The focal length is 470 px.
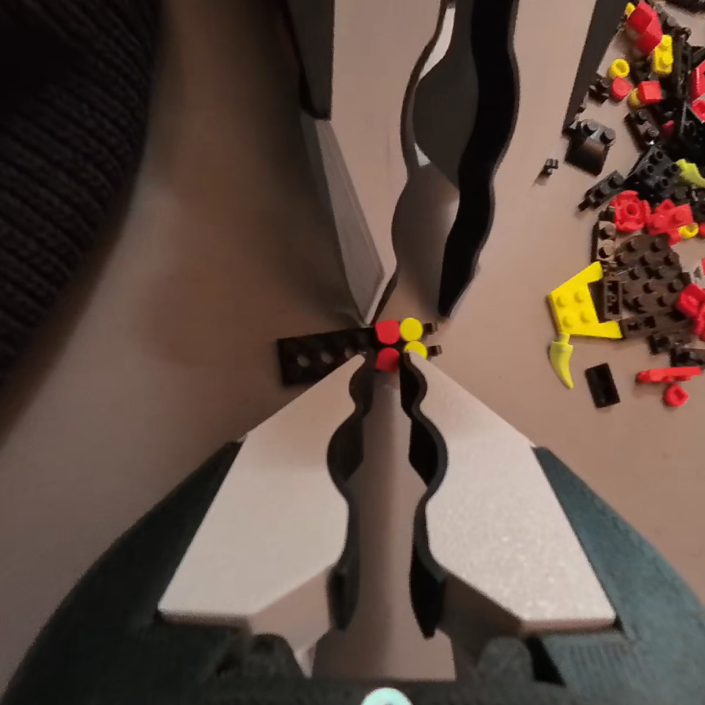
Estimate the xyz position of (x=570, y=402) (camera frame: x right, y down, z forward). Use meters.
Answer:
(0.084, 0.020, 0.171)

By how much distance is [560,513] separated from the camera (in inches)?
2.91

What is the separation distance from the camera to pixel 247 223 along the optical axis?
168 mm

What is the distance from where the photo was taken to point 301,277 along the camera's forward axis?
0.167 m

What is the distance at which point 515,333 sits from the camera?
0.173 m

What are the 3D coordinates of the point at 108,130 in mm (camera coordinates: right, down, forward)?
(-67, -61, 144)

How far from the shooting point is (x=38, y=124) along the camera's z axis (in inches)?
5.19

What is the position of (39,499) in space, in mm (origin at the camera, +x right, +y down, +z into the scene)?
(-92, 45, 143)

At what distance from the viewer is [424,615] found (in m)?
0.073

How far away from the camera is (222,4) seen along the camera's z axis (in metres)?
0.181

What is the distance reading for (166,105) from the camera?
0.564 feet

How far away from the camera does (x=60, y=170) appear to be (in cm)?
13.7
